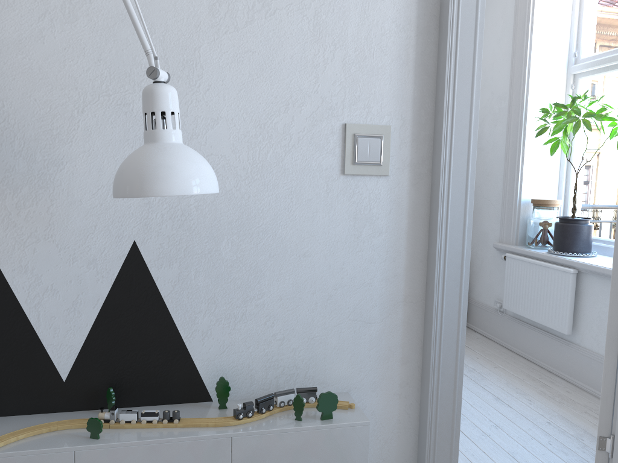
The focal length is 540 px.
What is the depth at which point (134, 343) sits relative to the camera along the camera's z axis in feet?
4.25

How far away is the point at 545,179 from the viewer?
3787 mm

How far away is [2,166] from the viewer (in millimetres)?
1185

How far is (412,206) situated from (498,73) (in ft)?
10.00

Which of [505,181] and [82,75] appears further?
[505,181]

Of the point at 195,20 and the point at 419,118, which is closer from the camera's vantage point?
the point at 195,20

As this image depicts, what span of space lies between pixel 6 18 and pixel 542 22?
349 cm

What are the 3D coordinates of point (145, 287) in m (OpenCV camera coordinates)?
(-0.39, 0.13, 1.29)

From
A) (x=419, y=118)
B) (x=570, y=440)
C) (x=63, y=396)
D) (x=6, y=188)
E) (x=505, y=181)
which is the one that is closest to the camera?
(x=6, y=188)

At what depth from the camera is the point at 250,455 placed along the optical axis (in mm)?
1210

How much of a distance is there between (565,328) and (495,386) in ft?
1.82

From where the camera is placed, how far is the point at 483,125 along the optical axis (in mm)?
4201

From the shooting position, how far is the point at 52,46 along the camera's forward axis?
118 cm

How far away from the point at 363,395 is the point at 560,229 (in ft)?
7.96

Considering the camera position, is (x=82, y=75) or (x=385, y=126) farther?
(x=385, y=126)

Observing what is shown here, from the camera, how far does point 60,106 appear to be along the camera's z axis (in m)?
1.20

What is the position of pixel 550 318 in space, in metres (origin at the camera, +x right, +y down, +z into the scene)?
(1.50, 0.51, 3.33)

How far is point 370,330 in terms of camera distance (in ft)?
4.71

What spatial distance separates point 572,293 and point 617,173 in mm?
857

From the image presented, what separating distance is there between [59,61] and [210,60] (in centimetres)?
33

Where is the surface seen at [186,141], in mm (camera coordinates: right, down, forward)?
(-290, -223, 1269)

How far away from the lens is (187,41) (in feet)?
4.08

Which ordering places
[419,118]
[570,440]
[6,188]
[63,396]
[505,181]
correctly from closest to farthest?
[6,188]
[63,396]
[419,118]
[570,440]
[505,181]
